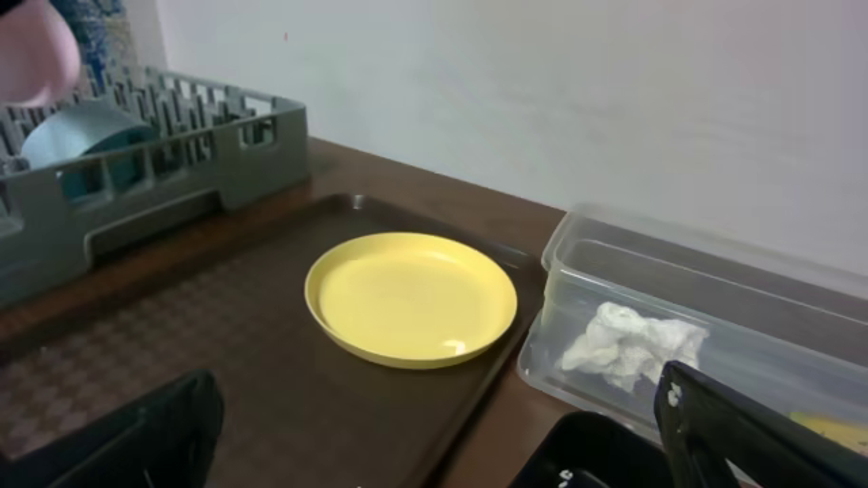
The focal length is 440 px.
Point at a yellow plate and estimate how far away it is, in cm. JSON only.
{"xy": [411, 298], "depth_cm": 39.9}
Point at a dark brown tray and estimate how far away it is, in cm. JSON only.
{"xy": [342, 422], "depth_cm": 28.5}
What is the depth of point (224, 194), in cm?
51.4
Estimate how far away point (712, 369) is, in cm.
26.6
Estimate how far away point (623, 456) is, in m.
0.251
